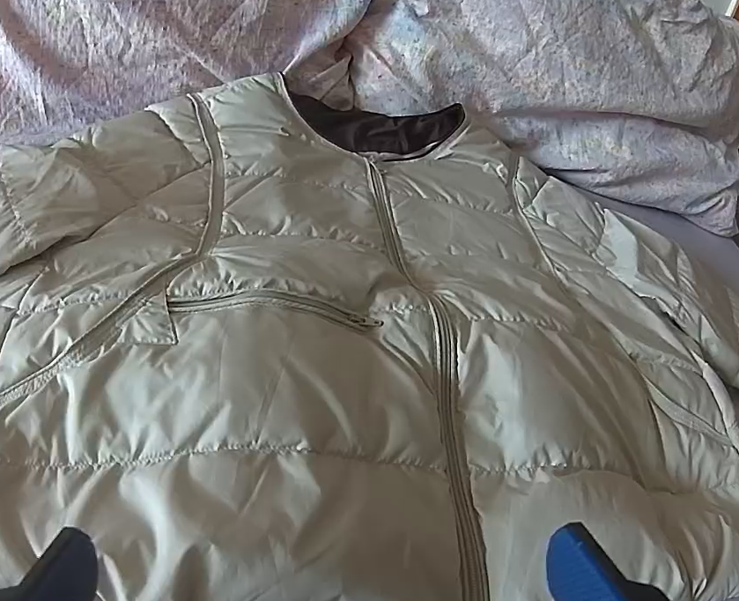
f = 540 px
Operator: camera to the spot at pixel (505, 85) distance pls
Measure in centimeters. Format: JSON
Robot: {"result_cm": 58.4}
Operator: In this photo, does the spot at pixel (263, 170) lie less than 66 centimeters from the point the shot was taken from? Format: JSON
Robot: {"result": true}
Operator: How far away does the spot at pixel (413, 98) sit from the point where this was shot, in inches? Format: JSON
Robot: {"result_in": 22.8}
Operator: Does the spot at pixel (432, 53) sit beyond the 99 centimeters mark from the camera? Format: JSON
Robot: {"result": false}
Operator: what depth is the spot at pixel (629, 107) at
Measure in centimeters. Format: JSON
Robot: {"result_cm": 59.5}
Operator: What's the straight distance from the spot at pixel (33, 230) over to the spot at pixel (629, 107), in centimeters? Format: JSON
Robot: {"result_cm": 64.8}
